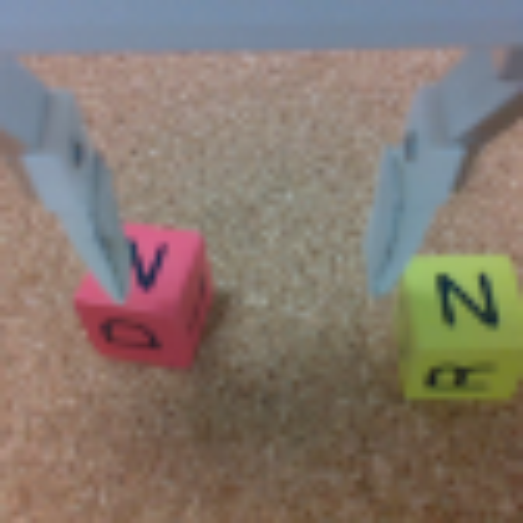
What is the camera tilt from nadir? about 38 degrees
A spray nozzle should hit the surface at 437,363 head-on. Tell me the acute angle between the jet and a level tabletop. about 1 degree
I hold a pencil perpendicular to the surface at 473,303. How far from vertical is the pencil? about 3 degrees
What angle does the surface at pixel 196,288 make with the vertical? about 1 degree
